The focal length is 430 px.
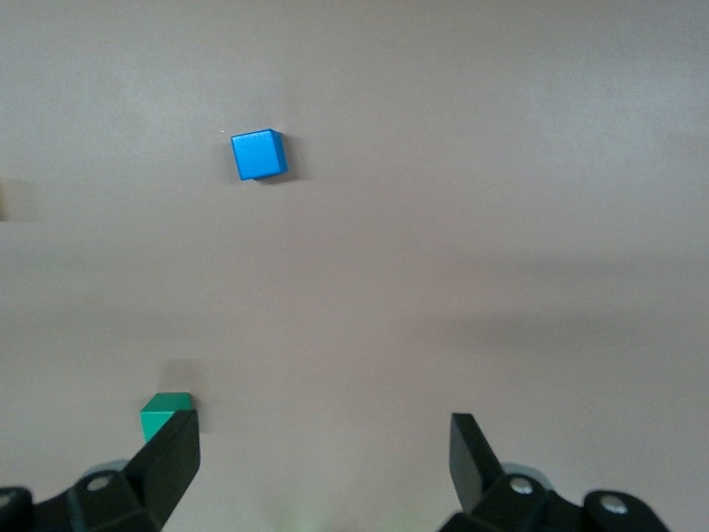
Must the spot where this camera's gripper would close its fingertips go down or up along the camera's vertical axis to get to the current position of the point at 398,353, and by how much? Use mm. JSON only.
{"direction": "down", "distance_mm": 58}

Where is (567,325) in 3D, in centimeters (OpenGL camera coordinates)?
(28.4, -7.8, -57.7)

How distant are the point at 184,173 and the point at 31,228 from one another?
22.4 centimetres

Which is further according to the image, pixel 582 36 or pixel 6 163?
pixel 6 163

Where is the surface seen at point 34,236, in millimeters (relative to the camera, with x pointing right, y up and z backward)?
(-428, 41, -564)

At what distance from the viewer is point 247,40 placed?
50.2 cm

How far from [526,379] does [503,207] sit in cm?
24.4

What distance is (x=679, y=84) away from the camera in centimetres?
50.3

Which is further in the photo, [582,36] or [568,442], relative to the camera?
[568,442]

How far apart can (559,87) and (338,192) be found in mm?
294

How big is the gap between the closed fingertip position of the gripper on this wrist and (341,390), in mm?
459

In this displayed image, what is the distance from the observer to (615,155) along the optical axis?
524mm

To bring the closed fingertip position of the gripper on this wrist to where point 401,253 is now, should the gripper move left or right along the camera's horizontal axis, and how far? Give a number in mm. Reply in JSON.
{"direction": "right", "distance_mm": 68}

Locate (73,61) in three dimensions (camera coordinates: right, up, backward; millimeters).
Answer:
(-342, 248, -511)

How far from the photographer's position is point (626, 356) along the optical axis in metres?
0.585

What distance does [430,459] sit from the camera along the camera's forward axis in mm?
631

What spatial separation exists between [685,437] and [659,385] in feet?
0.313

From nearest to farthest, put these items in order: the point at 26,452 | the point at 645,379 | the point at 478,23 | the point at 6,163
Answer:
the point at 478,23 < the point at 6,163 < the point at 645,379 < the point at 26,452

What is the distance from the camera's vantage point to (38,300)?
0.585 m

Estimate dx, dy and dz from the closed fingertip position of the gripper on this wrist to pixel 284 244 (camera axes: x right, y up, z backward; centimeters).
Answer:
(-8.4, 9.0, -39.5)

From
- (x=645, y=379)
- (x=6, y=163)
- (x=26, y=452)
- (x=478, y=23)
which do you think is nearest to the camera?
(x=478, y=23)

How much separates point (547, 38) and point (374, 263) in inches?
13.20

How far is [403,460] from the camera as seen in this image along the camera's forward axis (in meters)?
0.633

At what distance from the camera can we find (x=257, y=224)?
55.4 cm

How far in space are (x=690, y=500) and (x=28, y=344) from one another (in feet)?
3.262

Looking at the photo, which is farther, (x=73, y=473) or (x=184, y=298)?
(x=73, y=473)

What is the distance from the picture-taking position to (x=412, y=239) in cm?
55.4
